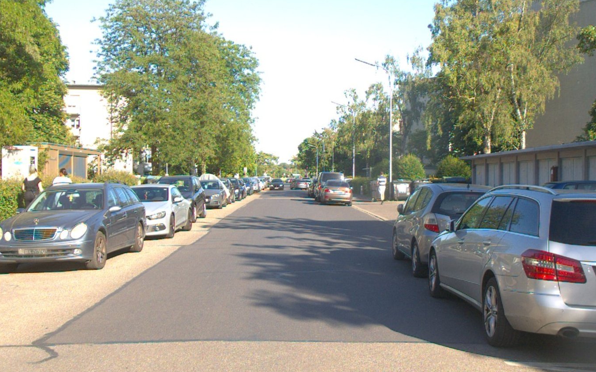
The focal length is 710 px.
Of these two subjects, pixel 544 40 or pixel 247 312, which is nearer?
pixel 247 312

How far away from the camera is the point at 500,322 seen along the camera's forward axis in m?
6.76

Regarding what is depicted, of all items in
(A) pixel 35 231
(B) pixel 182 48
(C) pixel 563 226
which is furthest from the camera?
(B) pixel 182 48

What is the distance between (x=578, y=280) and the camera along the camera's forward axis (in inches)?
230

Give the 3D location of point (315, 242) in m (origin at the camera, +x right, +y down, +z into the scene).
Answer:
(0.43, 1.33, 17.70)

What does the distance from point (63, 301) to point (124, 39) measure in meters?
58.1

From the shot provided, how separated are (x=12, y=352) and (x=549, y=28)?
51359 mm

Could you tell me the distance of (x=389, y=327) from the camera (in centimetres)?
755

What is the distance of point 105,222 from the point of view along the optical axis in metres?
12.7

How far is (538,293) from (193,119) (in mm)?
61454

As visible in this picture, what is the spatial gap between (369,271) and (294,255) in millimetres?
2577

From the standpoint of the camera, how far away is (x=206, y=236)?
19.2 meters

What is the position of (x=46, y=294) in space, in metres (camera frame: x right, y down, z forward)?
(-3.45, 1.42, 9.79)

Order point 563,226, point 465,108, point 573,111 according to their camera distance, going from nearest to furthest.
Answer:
1. point 563,226
2. point 465,108
3. point 573,111

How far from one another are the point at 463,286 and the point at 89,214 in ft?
23.3

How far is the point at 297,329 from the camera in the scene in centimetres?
735

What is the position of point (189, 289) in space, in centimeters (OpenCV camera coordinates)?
(-151, 137, 995)

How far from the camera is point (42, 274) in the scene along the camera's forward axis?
39.2 feet

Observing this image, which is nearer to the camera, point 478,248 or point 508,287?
point 508,287

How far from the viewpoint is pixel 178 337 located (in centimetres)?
693

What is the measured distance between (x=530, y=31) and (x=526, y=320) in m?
44.6

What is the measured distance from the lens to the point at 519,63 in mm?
47436

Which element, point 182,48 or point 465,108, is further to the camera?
point 182,48
